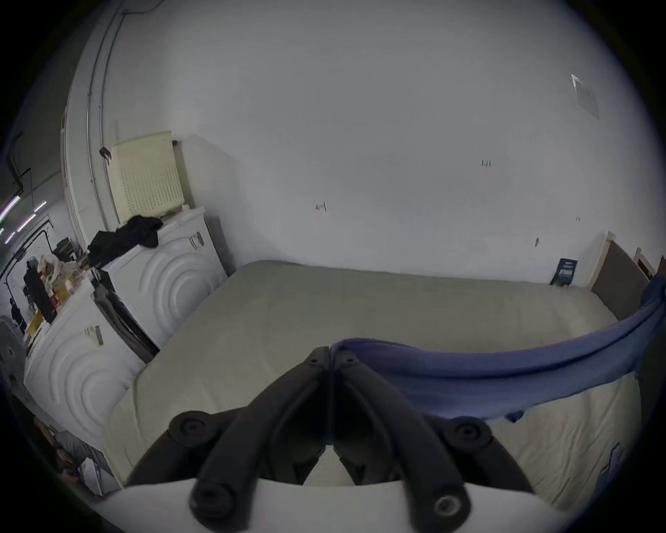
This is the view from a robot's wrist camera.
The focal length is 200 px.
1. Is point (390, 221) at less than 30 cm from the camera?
No.
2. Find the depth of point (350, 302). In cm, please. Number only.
66.5
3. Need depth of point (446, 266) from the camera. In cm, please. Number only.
75.6
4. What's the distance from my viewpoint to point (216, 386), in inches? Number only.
16.0
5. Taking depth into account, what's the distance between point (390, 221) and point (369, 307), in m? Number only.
0.346
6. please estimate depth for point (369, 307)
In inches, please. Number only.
24.9
